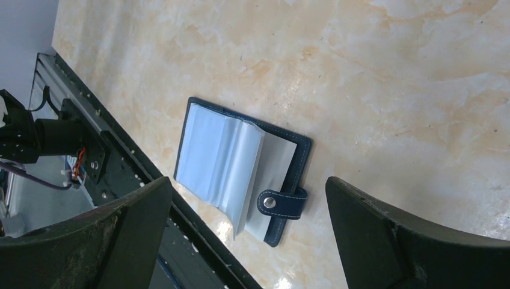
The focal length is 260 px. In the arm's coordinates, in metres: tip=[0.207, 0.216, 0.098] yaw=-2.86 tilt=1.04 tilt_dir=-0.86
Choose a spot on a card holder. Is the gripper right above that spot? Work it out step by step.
Card holder: at (280, 205)
Spot straight below the gripper: (309, 173)
Gap right in the picture ≈ -0.014 m
Gap up in the picture ≈ -0.023 m
Picture right, in the arm's axes = (cos(yaw), sin(yaw)) = (cos(-2.86), sin(-2.86)) = (-0.961, -0.278)
Picture up, in the arm's axes = (-sin(yaw), cos(yaw)) = (0.278, -0.961)
Move = gap right * picture right + gap up * picture up = -0.014 * (-0.961, -0.278) + (-0.023) * (0.278, -0.961) = (0.007, 0.026) m
Goal = tip + move = (0.207, 0.216) + (0.007, 0.026) = (0.214, 0.242) m
Length of the move = sqrt(0.007^2 + 0.026^2) = 0.027 m
Lined up (within 0.02 m)? 0.027 >= 0.02, so no
